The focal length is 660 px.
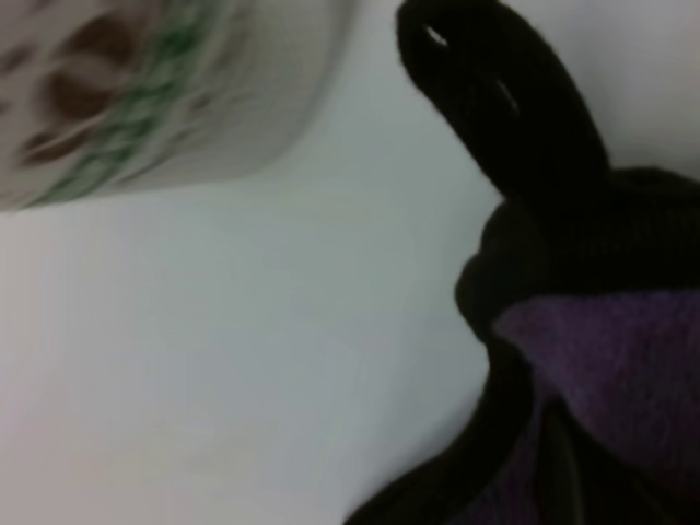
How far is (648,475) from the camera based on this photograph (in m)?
0.11

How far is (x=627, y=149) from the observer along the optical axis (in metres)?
0.12

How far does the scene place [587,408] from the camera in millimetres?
110

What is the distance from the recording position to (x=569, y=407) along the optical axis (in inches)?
4.53

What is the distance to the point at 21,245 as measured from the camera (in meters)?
0.18

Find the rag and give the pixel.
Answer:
[623, 373]

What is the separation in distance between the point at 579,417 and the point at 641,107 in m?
0.06

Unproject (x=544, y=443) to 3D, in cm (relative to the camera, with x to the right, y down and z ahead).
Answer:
(3.5, 3.1, 11.9)

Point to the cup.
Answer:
[164,88]

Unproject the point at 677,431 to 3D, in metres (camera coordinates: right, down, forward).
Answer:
(0.054, 0.027, 0.109)

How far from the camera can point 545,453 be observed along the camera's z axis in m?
0.12

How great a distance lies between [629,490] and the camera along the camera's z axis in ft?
0.31

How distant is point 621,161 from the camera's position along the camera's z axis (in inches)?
4.90
